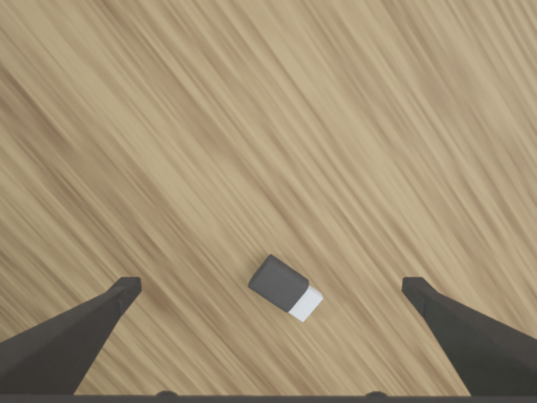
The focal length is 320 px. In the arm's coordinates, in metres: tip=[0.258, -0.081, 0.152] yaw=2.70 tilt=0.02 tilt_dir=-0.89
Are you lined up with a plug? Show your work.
Plug: at (285, 288)
Where the gripper would land: (272, 230)
Error right in the picture ≈ 0.007 m
Error up in the picture ≈ -0.034 m
Picture right, in the arm's axes = (cos(yaw), sin(yaw)) = (cos(2.70), sin(2.70)) = (-0.904, 0.427)
Picture up, in the arm's axes = (-sin(yaw), cos(yaw)) = (-0.427, -0.904)
Move = error right · picture right + error up · picture up = 0.007 · (-0.904, 0.427) + (-0.034) · (-0.427, -0.904) = (0.008, 0.034) m
Goal = tip + move = (0.258, -0.081) + (0.008, 0.034) = (0.266, -0.047) m
Length of the move = √(0.008² + 0.034²) = 0.035 m
Lined up (within 0.02 m)? 0.035 ≥ 0.02, so no
